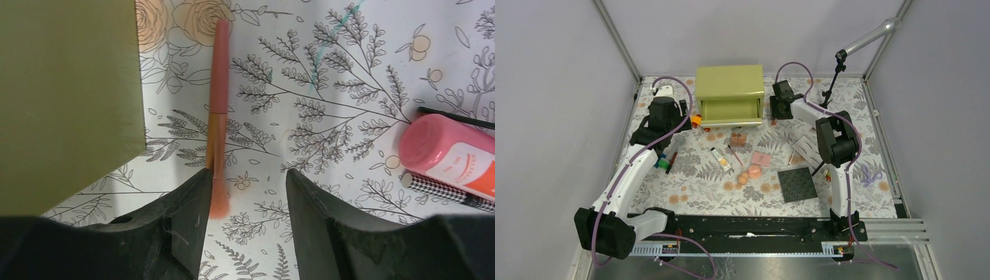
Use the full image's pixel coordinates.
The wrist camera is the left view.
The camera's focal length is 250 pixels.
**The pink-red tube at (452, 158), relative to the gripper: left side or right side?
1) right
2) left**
1) right

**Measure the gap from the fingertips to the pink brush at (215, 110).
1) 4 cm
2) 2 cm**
1) 4 cm

